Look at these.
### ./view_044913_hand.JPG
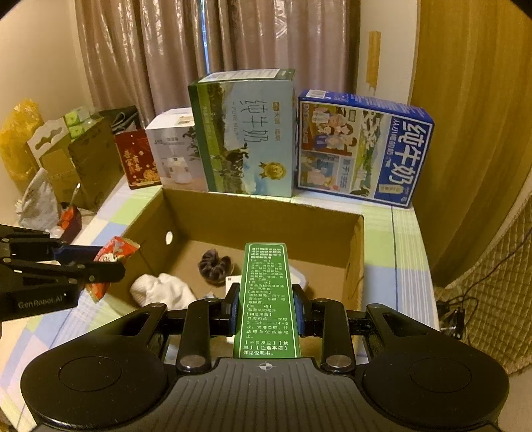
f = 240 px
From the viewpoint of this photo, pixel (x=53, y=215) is 0.893 meters away.
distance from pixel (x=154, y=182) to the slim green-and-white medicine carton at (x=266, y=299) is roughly 0.629 meters
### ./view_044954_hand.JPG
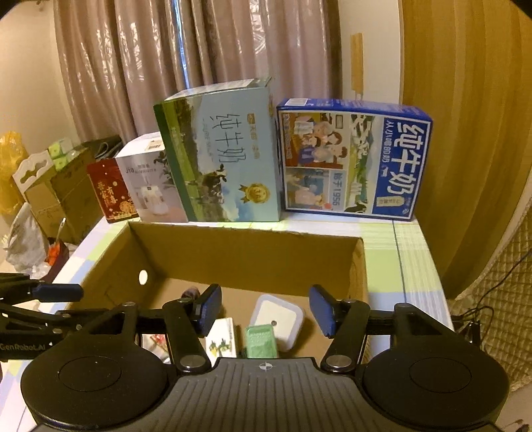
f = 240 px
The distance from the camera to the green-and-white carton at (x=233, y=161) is 0.434 meters.
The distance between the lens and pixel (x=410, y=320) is 0.076 meters.
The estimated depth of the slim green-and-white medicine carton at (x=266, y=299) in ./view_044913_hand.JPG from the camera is 0.112 meters.
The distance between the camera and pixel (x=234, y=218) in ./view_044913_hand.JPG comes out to 0.414 meters.
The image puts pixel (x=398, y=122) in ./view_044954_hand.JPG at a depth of 0.357 meters.
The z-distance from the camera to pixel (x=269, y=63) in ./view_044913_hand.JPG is 1.132 meters.
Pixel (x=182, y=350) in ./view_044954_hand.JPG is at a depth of 0.062 meters.
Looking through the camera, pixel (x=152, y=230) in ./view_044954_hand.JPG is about 0.343 meters away.
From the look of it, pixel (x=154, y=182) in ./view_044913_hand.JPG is 0.635 meters from the camera.
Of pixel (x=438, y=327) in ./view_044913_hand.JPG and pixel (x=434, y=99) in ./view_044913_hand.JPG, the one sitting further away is pixel (x=434, y=99) in ./view_044913_hand.JPG.
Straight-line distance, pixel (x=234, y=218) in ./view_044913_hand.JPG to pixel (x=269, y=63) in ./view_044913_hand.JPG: 1.142 meters.
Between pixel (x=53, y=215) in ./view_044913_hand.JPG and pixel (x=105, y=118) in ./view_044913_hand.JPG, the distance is 0.610 meters.
